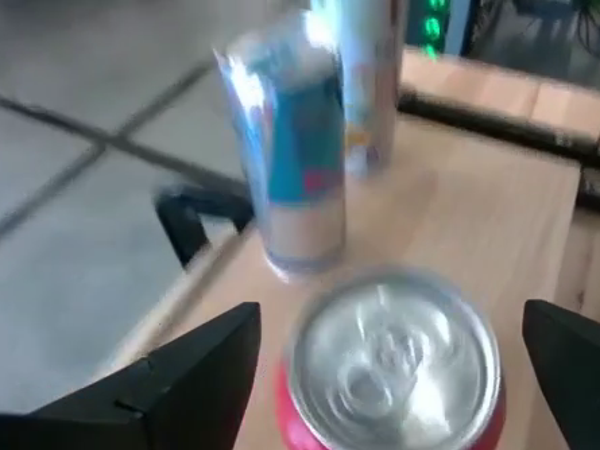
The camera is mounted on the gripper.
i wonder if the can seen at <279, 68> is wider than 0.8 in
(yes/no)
Yes.

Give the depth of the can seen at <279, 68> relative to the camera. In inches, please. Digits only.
6.4

